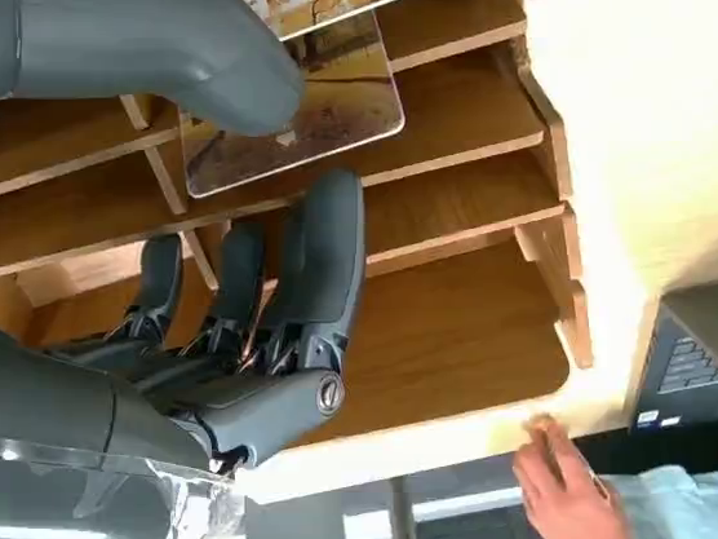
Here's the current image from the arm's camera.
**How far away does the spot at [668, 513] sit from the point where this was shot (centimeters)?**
53.4 cm

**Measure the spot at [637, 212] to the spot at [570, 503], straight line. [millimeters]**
285 mm

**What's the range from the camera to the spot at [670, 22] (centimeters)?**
23.8 cm

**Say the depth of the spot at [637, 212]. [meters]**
0.323 m

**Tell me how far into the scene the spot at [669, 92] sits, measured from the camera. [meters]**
0.264 m

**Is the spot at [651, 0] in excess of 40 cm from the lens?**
No

